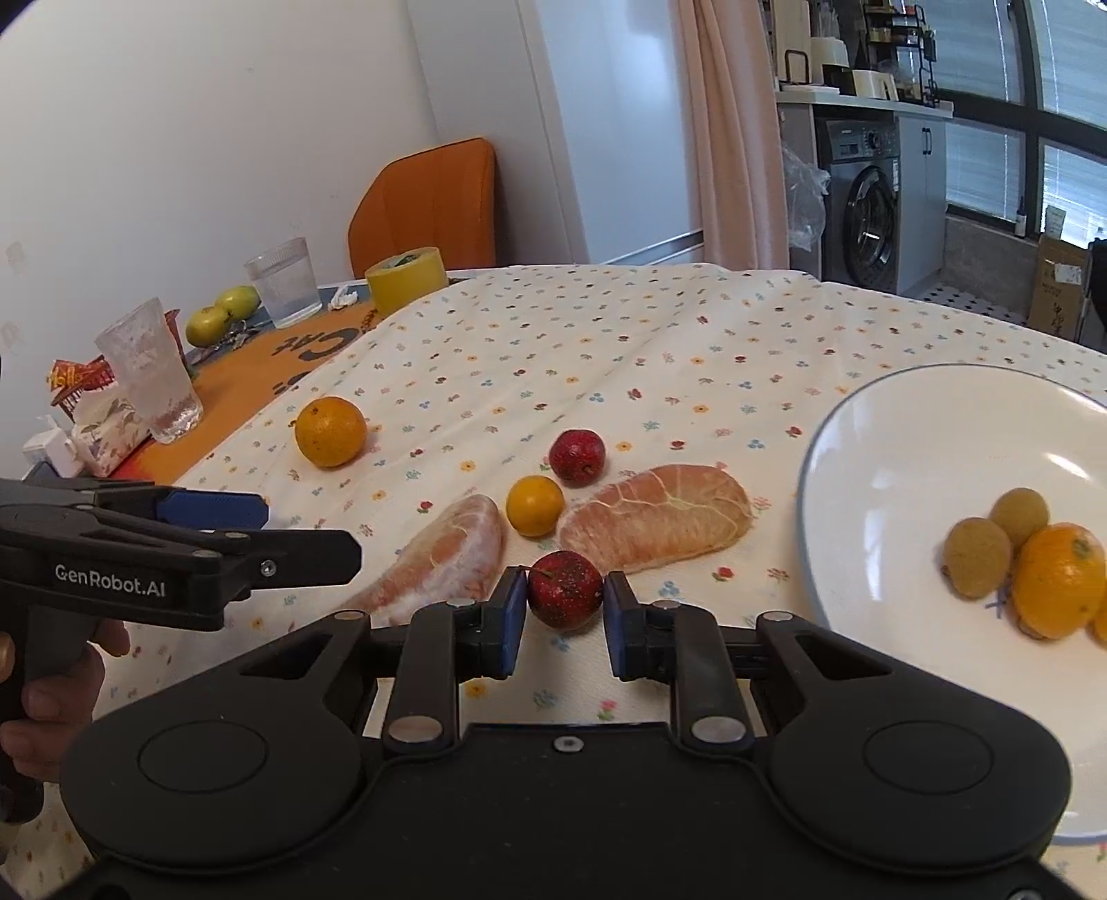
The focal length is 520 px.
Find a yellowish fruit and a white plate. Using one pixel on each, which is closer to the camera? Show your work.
Yellowish fruit: at (536, 501), depth ~ 20.5 cm
White plate: at (924, 448), depth ~ 17.9 cm
Depths: 17.9 < 20.5
Closer: white plate
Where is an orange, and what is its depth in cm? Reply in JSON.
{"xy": [332, 429], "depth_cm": 26.8}
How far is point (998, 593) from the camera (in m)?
0.133
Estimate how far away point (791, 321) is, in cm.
32.6
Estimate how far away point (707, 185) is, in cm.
99.2
